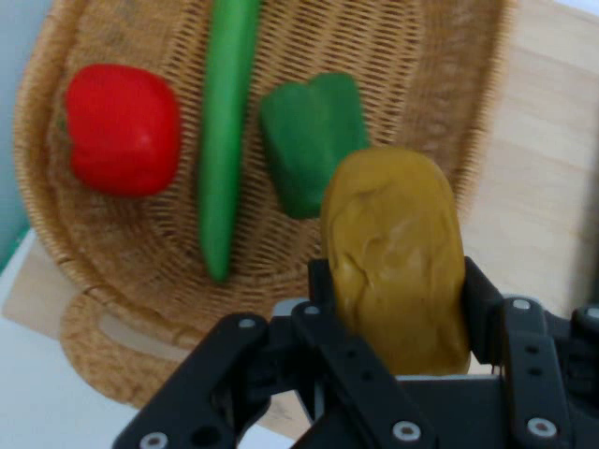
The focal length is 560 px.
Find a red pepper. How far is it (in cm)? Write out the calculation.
Position in the image: (122, 128)
Edge pixels: (123, 65), (123, 196)
Apparent size = 196 - 65 = 131 px
Actual size ≈ 7.8 cm
Distance = focal length · actual size / apparent size = 560 · 7.8 / 131 = 33.3 cm
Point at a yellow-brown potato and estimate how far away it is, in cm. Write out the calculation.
Position in the image: (398, 266)
Edge pixels: (330, 266), (463, 257)
Apparent size = √((463 - 330)² + (266 - 257)²) = 133 px
Actual size ≈ 4.2 cm
Distance = focal length · actual size / apparent size = 560 · 4.2 / 133 = 17.7 cm
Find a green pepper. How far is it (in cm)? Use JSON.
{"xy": [309, 141], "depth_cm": 32.4}
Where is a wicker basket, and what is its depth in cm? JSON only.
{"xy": [412, 66], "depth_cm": 40.1}
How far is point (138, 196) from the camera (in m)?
0.35
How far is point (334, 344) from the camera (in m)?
0.12
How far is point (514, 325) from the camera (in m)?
0.13
